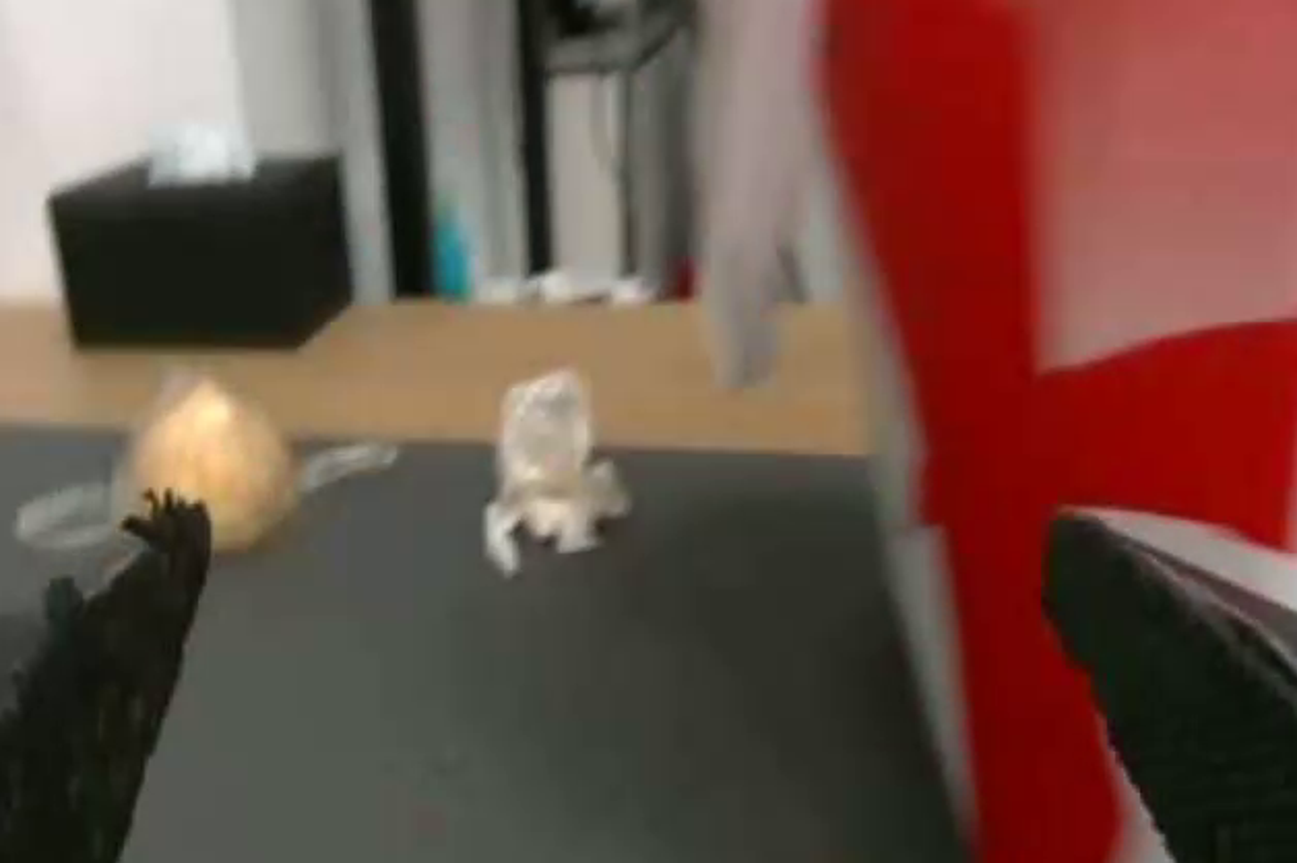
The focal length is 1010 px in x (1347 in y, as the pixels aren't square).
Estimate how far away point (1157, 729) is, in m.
0.104
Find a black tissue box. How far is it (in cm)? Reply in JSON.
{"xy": [197, 261], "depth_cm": 75.9}
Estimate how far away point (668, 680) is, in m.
0.407
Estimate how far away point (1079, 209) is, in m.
0.185
